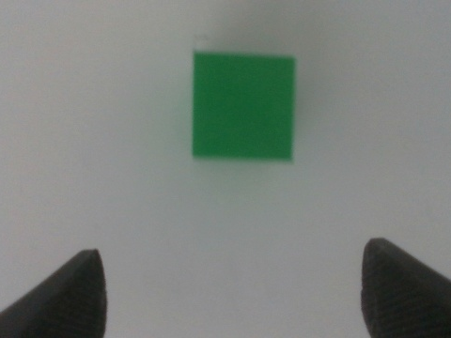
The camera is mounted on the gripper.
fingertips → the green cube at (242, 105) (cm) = 9.9
